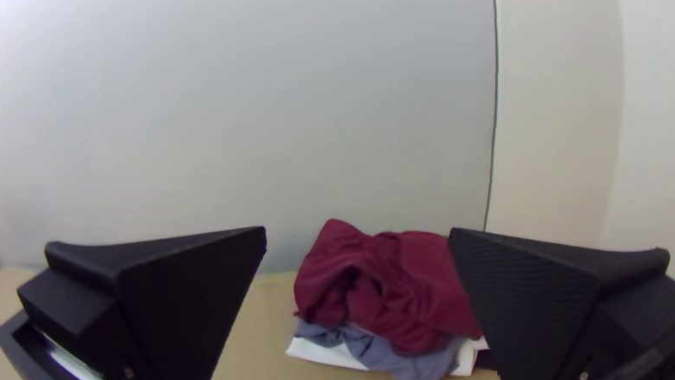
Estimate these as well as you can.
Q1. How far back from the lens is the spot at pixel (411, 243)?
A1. About 35.5 cm.

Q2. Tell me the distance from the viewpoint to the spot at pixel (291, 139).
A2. About 56.4 cm.

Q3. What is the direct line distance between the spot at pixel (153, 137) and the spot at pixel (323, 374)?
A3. About 50.3 cm.

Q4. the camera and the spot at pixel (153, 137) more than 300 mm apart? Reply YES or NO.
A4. YES.

